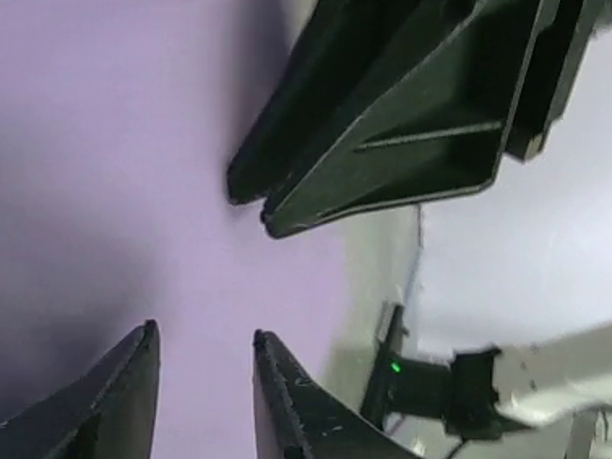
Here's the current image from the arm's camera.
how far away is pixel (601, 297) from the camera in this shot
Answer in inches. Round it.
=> Approximately 36 in.
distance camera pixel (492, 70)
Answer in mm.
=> Roughly 196 mm.
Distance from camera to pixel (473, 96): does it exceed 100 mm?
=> Yes.
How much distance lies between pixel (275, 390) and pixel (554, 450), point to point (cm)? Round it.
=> It comes to 108 cm.
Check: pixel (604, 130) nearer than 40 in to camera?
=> Yes.
